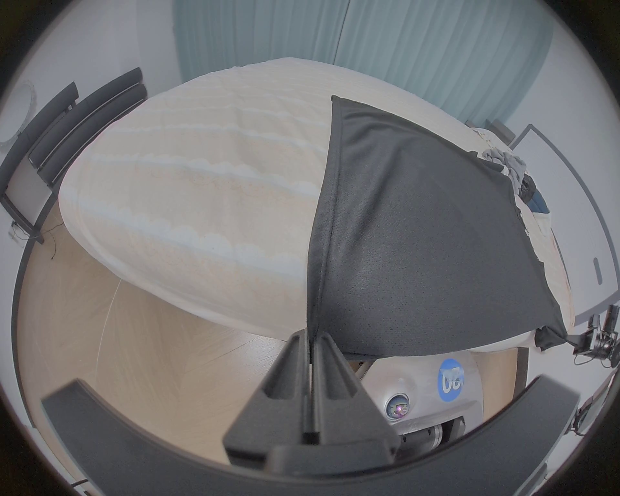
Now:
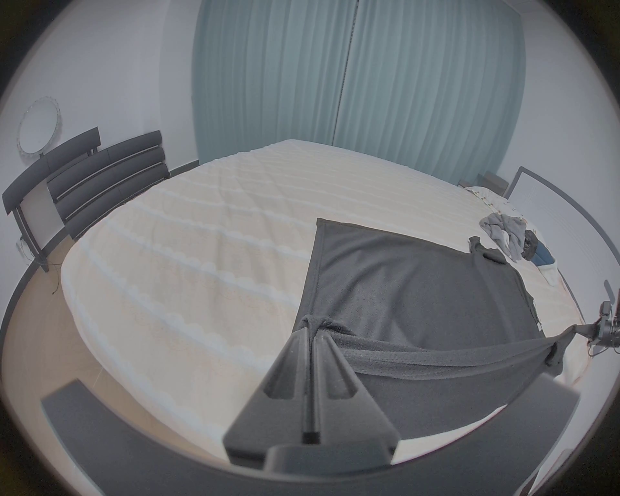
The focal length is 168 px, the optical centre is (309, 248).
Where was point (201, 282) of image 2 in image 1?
[223, 137]
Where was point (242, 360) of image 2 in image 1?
[275, 184]
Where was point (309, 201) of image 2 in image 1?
[320, 95]
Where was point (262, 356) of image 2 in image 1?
[296, 182]
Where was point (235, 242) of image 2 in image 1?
[253, 113]
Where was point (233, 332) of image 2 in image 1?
[263, 165]
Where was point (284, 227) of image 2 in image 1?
[300, 107]
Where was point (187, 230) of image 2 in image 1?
[199, 111]
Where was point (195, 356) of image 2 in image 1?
[223, 186]
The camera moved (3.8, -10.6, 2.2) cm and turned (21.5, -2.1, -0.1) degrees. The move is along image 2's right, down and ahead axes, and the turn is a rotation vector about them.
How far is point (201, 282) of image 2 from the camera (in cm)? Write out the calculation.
Match in image 1: (223, 137)
Lens distortion: too large to triangulate
Depth by eye ≈ 18.4 cm
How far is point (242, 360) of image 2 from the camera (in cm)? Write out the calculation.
Match in image 1: (275, 184)
Lens distortion: too large to triangulate
Depth by eye ≈ 13.3 cm
